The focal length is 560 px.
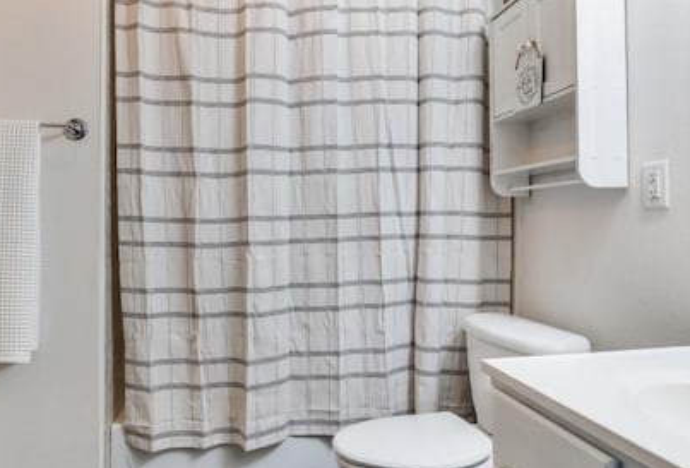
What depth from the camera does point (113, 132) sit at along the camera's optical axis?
6.02ft

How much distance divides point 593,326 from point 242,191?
3.75 feet

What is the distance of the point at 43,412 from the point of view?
66.9 inches

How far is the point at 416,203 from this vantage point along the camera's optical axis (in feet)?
6.52

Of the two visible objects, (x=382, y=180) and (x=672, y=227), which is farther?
(x=382, y=180)

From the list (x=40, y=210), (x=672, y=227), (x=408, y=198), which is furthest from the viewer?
(x=408, y=198)

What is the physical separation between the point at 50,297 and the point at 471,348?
137 cm

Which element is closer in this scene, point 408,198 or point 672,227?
point 672,227

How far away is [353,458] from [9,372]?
1090mm

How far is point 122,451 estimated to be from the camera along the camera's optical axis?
186cm

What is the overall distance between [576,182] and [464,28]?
753 millimetres

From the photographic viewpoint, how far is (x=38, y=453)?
170cm

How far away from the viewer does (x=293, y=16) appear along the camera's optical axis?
6.21 ft

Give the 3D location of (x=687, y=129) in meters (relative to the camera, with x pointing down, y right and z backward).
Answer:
(-0.24, 0.76, -1.30)

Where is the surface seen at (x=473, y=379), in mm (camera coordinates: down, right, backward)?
(473, 414, -1865)

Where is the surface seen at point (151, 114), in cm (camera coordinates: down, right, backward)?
(-40, -65, -180)

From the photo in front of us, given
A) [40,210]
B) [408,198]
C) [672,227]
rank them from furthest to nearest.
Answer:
[408,198], [40,210], [672,227]

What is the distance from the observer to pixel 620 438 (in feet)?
2.36

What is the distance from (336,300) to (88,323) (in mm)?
816

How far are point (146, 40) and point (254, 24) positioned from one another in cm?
36

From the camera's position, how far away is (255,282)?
1.86 meters

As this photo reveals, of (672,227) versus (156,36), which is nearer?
(672,227)

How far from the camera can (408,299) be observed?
6.61 ft
